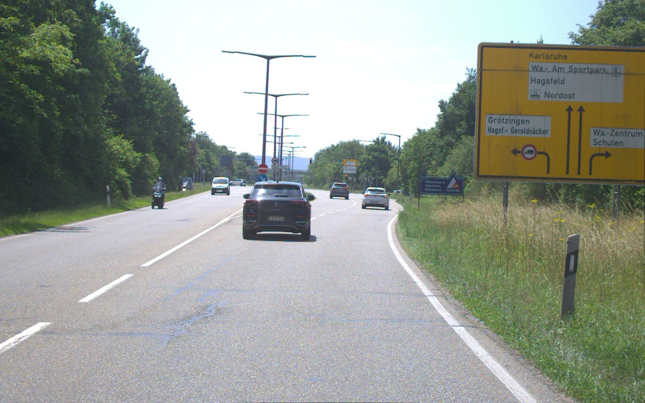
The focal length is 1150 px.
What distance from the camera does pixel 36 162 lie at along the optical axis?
5300cm

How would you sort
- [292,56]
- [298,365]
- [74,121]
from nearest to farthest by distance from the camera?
[298,365] < [74,121] < [292,56]

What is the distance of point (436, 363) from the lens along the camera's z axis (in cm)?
984

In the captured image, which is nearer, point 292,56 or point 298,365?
point 298,365

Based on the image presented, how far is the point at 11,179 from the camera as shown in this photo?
4959cm

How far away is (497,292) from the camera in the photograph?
50.6 ft

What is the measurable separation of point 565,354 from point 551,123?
56.1 ft

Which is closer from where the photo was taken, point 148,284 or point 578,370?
point 578,370

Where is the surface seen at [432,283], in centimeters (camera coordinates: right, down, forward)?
(172, 132, 1774)

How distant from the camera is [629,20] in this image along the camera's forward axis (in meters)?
73.6

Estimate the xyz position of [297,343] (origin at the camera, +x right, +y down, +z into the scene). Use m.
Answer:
(-0.22, 1.38, 10.94)

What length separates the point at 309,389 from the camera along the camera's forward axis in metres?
8.44

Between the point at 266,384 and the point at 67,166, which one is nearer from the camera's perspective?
the point at 266,384

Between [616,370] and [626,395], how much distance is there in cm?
75

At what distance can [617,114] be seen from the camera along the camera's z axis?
2613 centimetres

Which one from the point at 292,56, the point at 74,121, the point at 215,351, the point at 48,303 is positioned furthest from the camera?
the point at 292,56

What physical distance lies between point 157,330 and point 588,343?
4258 millimetres

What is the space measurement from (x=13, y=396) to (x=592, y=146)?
20138mm

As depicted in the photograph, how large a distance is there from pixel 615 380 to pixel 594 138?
1814 cm

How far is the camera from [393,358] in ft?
32.8

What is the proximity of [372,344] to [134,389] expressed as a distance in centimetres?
318

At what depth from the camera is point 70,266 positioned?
19.8 meters

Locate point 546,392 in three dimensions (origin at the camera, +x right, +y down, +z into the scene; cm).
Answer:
(168, 144, 856)
